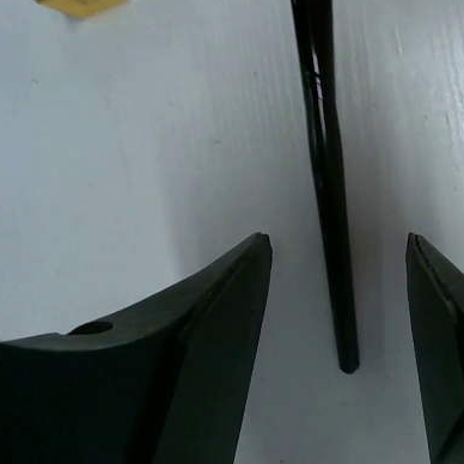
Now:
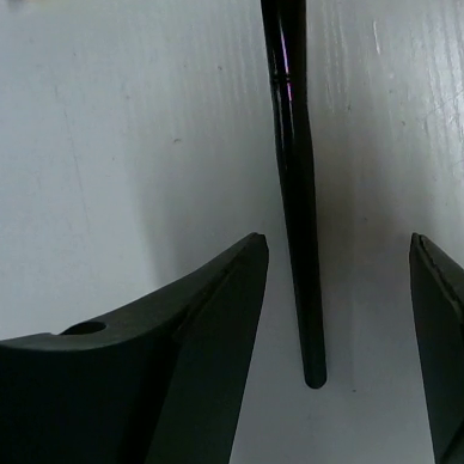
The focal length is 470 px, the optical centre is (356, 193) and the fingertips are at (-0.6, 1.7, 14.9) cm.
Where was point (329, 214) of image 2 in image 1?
[358, 206]
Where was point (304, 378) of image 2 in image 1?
[338, 363]
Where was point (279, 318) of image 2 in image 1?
[314, 307]
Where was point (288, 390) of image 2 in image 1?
[323, 375]
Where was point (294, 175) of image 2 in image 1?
[325, 169]
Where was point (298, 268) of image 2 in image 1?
[330, 259]
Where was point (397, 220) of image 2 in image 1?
[422, 209]
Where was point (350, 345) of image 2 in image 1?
[382, 331]
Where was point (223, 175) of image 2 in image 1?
[258, 171]
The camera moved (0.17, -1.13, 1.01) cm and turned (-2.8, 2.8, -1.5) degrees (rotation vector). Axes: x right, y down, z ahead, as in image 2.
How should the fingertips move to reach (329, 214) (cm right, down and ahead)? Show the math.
In image 1: (358, 206)
Lens distortion: small
Corrected for the turn = (358, 206) rotated by (2.8, -2.8, 1.5) degrees = (335, 183)
Disparity in y = 183 - 214 = -31 px
Pixels from centre = 183 - 193 = -10 px
Depth = (focal length * move down - pixels from centre * move ahead) / disparity = (470 * (-1.13) - (-10) * 1.01) / (-31) = (-531.1 - (-10.1)) / (-31) = -521 / (-31) = 16.8 cm
Right of the camera = (x - centre x) * depth / focal length = (329 - 356) * 16.8 / 470 = -1.0 cm
Down from the camera = (y - centre y) * depth / focal length = (214 - 193) * 16.8 / 470 = 0.8 cm
From the fingertips = (right, down, depth) - fingertips = (-1.0, 0.8, 16.8) - (-0.6, 1.7, 14.9) = (-0.4, -0.9, 1.9) cm
Between the fingers? no
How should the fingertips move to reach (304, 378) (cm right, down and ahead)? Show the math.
In image 1: (338, 363)
Lens distortion: small
Corrected for the turn = (338, 363) rotated by (2.8, -2.8, 1.5) degrees = (311, 337)
Disparity in y = 337 - 378 = -41 px
Pixels from centre = 337 - 193 = 144 px
Depth = (focal length * move down - pixels from centre * move ahead) / disparity = (470 * (-1.13) - 144 * 1.01) / (-41) = (-531.1 - 145.44) / (-41) = -676.54 / (-41) = 16.5 cm
Right of the camera = (x - centre x) * depth / focal length = (304 - 356) * 16.5 / 470 = -1.8 cm
Down from the camera = (y - centre y) * depth / focal length = (378 - 193) * 16.5 / 470 = 6.5 cm
From the fingertips = (right, down, depth) - fingertips = (-1.8, 6.5, 16.5) - (-0.6, 1.7, 14.9) = (-1.2, 4.8, 1.6) cm
Between the fingers? no
